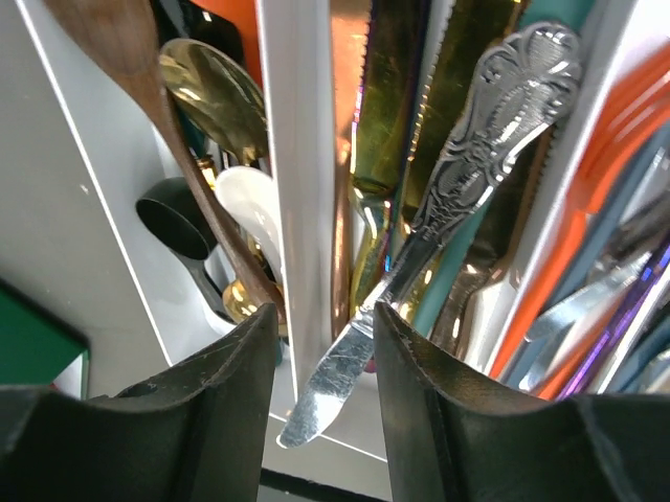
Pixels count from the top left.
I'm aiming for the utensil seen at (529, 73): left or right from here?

I'm going with right.

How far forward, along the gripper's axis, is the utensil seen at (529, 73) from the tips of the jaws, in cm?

The utensil seen at (529, 73): 2.3 cm.

